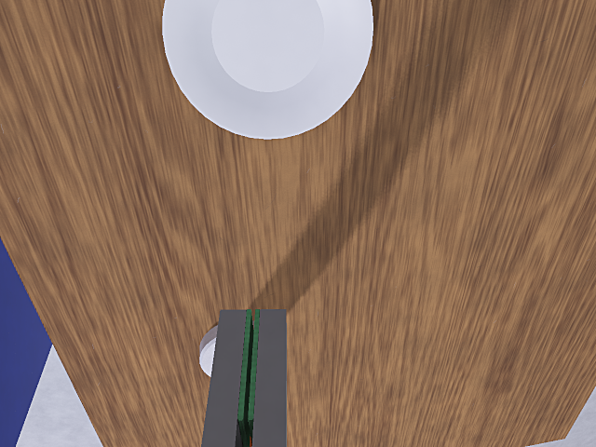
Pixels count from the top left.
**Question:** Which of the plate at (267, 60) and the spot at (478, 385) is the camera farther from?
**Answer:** The spot at (478, 385).

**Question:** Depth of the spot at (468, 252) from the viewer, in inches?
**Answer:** About 20.2 in.

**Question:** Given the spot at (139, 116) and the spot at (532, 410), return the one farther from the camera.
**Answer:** The spot at (532, 410).

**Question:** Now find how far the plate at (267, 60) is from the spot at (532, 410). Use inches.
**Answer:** About 28.8 in.

